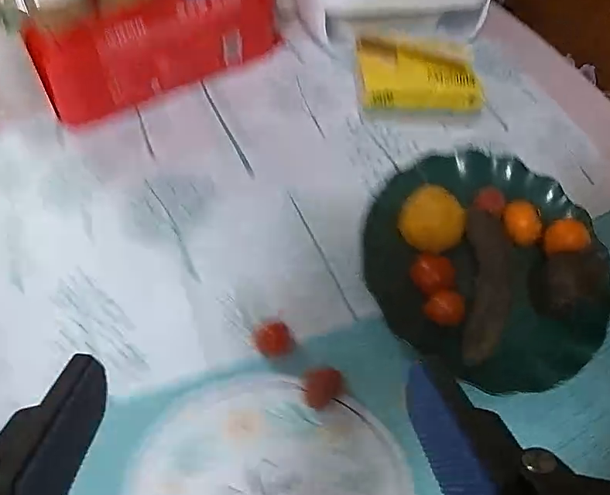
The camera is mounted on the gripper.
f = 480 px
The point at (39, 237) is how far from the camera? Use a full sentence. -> The point at (39, 237) lies at roughly 0.410 meters from the camera.
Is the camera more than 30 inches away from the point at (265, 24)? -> nope
